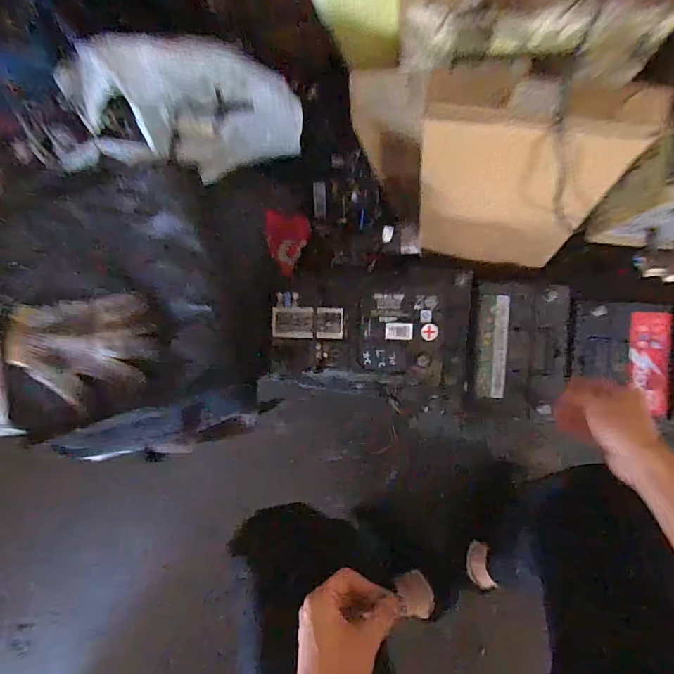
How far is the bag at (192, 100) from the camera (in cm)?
59.6
